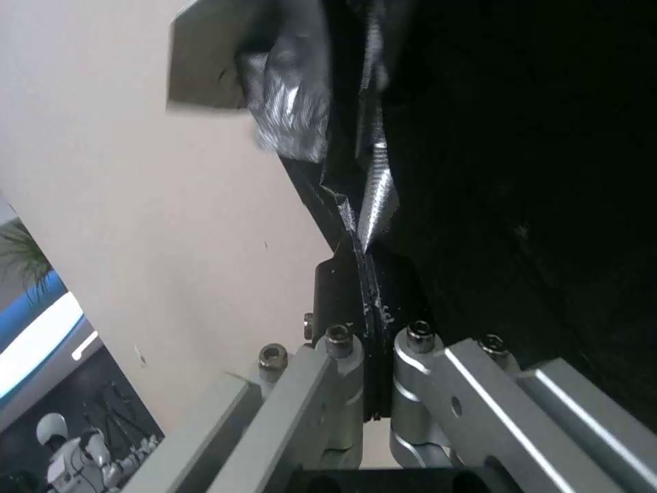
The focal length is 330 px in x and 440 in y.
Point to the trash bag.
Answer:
(370, 205)

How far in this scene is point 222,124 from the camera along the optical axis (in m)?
0.436

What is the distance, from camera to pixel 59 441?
203.8 centimetres
